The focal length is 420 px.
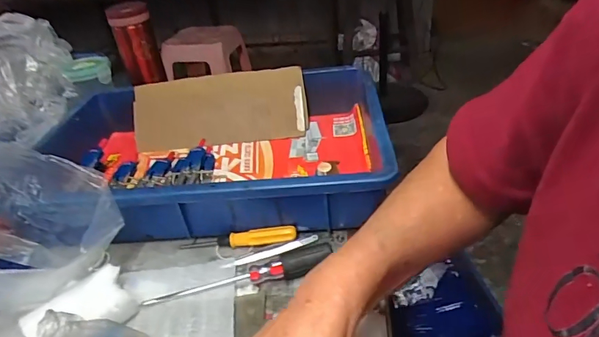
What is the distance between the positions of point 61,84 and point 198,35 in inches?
49.87

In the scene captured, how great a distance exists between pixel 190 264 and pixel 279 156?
0.686 ft

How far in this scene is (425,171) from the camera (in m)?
0.32

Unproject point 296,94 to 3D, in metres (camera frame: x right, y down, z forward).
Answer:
(-0.005, -0.108, 0.607)

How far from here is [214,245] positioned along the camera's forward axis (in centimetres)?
44.0

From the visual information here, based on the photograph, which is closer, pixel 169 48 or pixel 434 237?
pixel 434 237

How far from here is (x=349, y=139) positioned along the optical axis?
1.973ft

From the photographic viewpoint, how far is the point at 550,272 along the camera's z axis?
199 mm

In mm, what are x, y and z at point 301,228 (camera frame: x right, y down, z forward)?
(2, 64, 440)

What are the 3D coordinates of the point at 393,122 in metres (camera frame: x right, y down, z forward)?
(0.480, -0.235, 2.141)

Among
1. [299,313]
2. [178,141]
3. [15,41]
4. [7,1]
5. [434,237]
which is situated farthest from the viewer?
[7,1]

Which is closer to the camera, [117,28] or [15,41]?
[117,28]

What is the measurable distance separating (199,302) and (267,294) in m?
0.06

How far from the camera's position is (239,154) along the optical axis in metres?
0.58

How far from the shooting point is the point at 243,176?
540 mm

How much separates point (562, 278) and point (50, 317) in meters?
0.32

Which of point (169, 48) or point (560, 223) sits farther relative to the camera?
point (169, 48)

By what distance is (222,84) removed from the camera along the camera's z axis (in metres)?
0.60

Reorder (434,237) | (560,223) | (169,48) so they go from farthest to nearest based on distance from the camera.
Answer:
(169,48) → (434,237) → (560,223)

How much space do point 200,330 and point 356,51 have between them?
2338 mm

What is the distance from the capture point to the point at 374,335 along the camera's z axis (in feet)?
1.05

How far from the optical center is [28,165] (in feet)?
1.30

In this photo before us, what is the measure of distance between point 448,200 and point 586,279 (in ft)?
0.40
